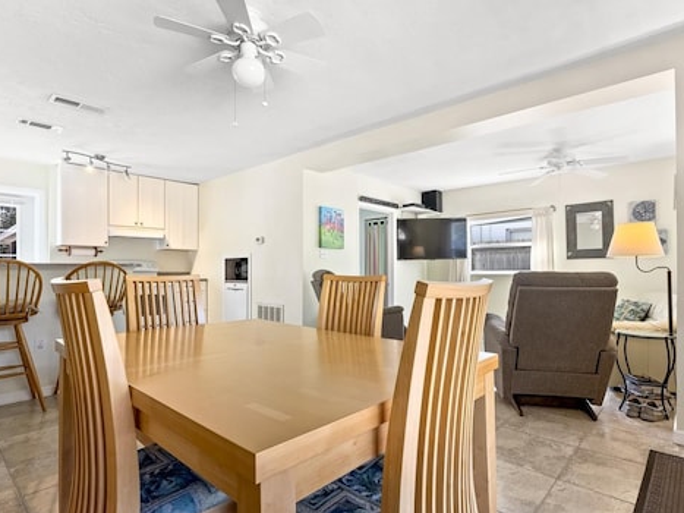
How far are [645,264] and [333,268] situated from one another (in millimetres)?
3793

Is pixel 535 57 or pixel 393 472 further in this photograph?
pixel 535 57

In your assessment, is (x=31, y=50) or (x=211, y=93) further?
(x=211, y=93)

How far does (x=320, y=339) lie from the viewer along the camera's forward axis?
5.62 ft

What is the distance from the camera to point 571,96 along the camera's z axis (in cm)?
256

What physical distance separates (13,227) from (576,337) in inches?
241

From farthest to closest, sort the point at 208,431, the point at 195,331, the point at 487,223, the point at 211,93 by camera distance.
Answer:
the point at 487,223 → the point at 211,93 → the point at 195,331 → the point at 208,431

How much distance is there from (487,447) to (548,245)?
4854 mm

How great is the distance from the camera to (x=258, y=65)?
6.83 feet

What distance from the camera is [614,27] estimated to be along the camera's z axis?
211cm

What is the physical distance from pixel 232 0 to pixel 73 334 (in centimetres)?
147

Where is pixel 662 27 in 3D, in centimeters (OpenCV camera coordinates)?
(181, -129, 211)

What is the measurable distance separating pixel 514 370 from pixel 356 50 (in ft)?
7.82

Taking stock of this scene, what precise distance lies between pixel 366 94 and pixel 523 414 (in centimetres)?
260

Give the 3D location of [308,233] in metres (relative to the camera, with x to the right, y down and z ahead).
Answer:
(-0.38, -0.26, 4.50)

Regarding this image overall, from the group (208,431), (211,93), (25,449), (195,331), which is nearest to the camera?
(208,431)

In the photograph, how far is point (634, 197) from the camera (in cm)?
473

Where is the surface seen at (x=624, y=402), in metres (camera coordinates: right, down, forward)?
(2.11, 1.08, 2.83)

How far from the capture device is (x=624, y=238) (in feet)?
10.3

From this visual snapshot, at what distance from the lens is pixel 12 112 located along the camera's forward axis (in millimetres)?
3328

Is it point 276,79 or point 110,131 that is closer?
point 276,79

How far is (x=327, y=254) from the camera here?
4744 mm

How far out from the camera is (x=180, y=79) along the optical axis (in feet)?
9.07
